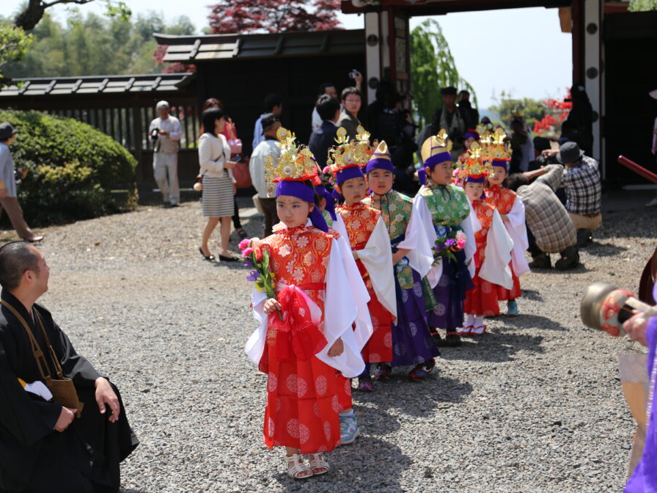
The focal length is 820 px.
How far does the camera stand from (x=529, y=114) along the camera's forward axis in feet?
91.2

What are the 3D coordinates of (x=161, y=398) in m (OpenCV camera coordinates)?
(-1.06, 0.97, 5.27)

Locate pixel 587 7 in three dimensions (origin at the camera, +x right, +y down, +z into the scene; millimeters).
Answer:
(3643, -3354, 11567)

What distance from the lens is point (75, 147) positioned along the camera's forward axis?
13.9 metres

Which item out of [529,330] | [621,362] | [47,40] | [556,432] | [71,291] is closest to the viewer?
[621,362]

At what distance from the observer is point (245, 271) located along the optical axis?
368 inches

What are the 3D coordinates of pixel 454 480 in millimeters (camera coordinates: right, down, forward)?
(608, 1133, 3988)

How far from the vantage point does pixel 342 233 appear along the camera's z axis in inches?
187

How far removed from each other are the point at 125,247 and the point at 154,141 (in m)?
4.30

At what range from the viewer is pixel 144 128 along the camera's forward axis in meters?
18.9

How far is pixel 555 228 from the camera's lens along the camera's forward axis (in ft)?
29.1

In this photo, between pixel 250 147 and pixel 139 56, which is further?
pixel 139 56

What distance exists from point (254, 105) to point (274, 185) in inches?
442

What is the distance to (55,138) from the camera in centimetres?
1385

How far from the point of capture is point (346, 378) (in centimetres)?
442

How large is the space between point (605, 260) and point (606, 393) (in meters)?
4.72

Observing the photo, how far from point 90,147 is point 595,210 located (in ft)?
27.9

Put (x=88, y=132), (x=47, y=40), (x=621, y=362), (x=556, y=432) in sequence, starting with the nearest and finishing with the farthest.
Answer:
(x=621, y=362), (x=556, y=432), (x=88, y=132), (x=47, y=40)

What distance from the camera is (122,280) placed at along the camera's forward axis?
9.30m

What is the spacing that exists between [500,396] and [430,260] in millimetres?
977

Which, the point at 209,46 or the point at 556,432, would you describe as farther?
the point at 209,46

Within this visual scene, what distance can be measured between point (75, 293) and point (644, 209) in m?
7.88

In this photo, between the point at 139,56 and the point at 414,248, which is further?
the point at 139,56
